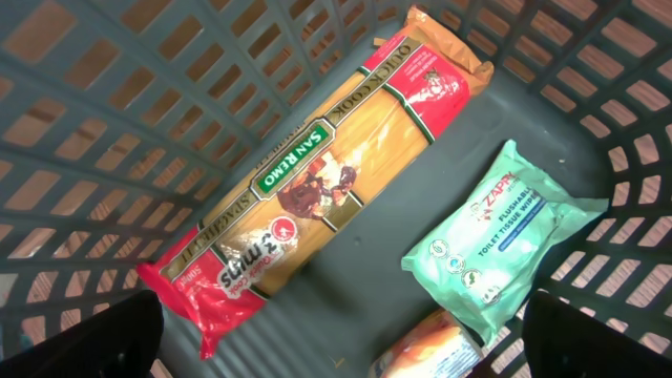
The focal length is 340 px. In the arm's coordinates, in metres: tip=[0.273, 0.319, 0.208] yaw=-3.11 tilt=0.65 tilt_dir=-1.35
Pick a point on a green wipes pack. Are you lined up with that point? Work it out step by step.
Green wipes pack: at (473, 263)
Where the gripper would land if lowered vertically: (368, 272)
Error right in the image: about 0.076 m
Error up in the image: about 0.009 m
Image right, in the arm's axes = (cos(yaw), sin(yaw)) = (cos(-3.11), sin(-3.11)) = (-1.000, -0.032)
Image up, in the arm's axes = (-sin(yaw), cos(yaw)) = (0.032, -1.000)
Move = error right * image right + error up * image up = 0.076 * (-1.000, -0.032) + 0.009 * (0.032, -1.000) = (-0.076, -0.011) m
Target = tip + move = (0.273, 0.319) + (-0.076, -0.011) = (0.197, 0.308) m
Length of the move = sqrt((-0.076)^2 + (-0.011)^2) = 0.077 m
Lined up (within 0.02 m)? 0.077 >= 0.02, so no
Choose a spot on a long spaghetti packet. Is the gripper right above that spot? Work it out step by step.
Long spaghetti packet: at (381, 119)
Where the gripper would land if lowered vertically: (368, 272)
Error right in the image: about 0.014 m
Error up in the image: about 0.117 m
Image right, in the arm's axes = (cos(yaw), sin(yaw)) = (cos(-3.11), sin(-3.11)) = (-1.000, -0.032)
Image up, in the arm's axes = (-sin(yaw), cos(yaw)) = (0.032, -1.000)
Move = error right * image right + error up * image up = 0.014 * (-1.000, -0.032) + 0.117 * (0.032, -1.000) = (-0.010, -0.117) m
Target = tip + move = (0.273, 0.319) + (-0.010, -0.117) = (0.263, 0.202) m
Length of the move = sqrt((-0.010)^2 + (-0.117)^2) = 0.117 m
Lined up (within 0.02 m)? 0.117 >= 0.02, so no
